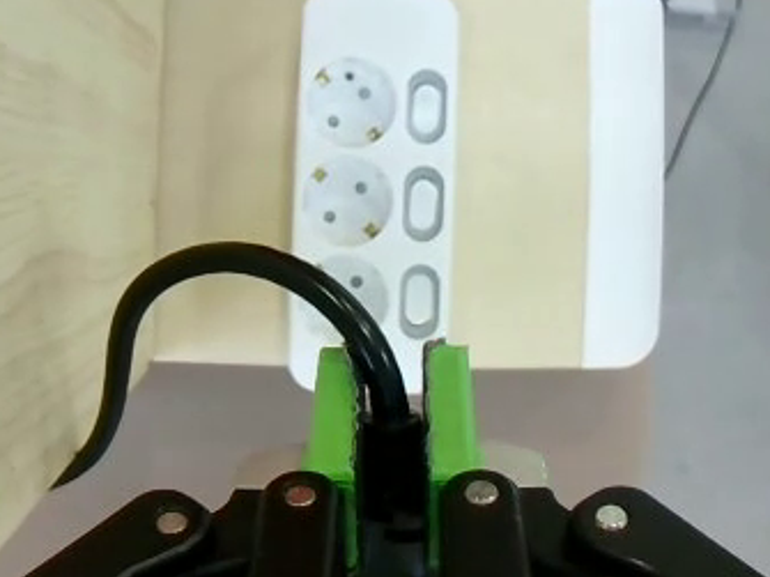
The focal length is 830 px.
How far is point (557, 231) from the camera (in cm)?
39.8
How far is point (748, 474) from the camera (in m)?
1.389
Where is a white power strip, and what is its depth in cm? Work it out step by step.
Pixel: (378, 67)
Edges: (295, 184), (454, 188)
Apparent size = √((454 − 295)² + (188 − 184)²) = 159 px
Real size ≈ 6.7 cm
Distance = focal length × real size ÷ apparent size = 830 × 6.7 ÷ 159 = 35.0 cm
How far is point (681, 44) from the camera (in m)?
1.401
